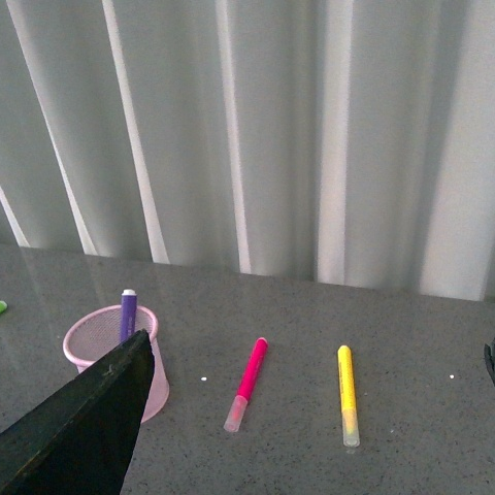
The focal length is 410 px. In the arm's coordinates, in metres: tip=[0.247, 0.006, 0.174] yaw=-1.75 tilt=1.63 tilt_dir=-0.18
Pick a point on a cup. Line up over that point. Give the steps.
Cup: at (93, 335)
Where the gripper would land: below the picture
Gap right in the picture ≈ -0.211 m
Gap up in the picture ≈ 0.268 m
Picture right, in the arm's axes = (cos(yaw), sin(yaw)) = (cos(-1.75), sin(-1.75)) = (-0.178, -0.984)
Picture up, in the arm's axes = (-sin(yaw), cos(yaw)) = (0.984, -0.178)
Move = gap right × picture right + gap up × picture up = -0.211 × (-0.178, -0.984) + 0.268 × (0.984, -0.178) = (0.301, 0.160) m
New position = tip + move = (0.247, 0.006) + (0.301, 0.160) = (0.548, 0.166) m
Length of the move = √(0.301² + 0.160²) = 0.341 m
Lined up already (within 0.02 m)? 0.341 ≥ 0.02, so no
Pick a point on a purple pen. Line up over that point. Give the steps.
Purple pen: at (128, 309)
Where the gripper would land: below the picture
Gap right in the picture ≈ -0.159 m
Gap up in the picture ≈ 0.250 m
Picture right, in the arm's axes = (cos(yaw), sin(yaw)) = (cos(-1.75), sin(-1.75)) = (-0.178, -0.984)
Picture up, in the arm's axes = (-sin(yaw), cos(yaw)) = (0.984, -0.178)
Move = gap right × picture right + gap up × picture up = -0.159 × (-0.178, -0.984) + 0.250 × (0.984, -0.178) = (0.274, 0.112) m
New position = tip + move = (0.247, 0.006) + (0.274, 0.112) = (0.521, 0.118) m
Length of the move = √(0.274² + 0.112²) = 0.296 m
Lined up already (within 0.02 m)? 0.296 ≥ 0.02, so no
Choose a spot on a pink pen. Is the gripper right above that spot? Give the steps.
Pink pen: at (244, 391)
Where the gripper would land: below the picture
Gap right in the picture ≈ -0.054 m
Gap up in the picture ≈ 0.260 m
Picture right, in the arm's axes = (cos(yaw), sin(yaw)) = (cos(-1.75), sin(-1.75)) = (-0.178, -0.984)
Picture up, in the arm's axes = (-sin(yaw), cos(yaw)) = (0.984, -0.178)
Move = gap right × picture right + gap up × picture up = -0.054 × (-0.178, -0.984) + 0.260 × (0.984, -0.178) = (0.265, 0.007) m
New position = tip + move = (0.247, 0.006) + (0.265, 0.007) = (0.512, 0.013) m
Length of the move = √(0.265² + 0.007²) = 0.265 m
Lined up (within 0.02 m)? 0.265 ≥ 0.02, so no
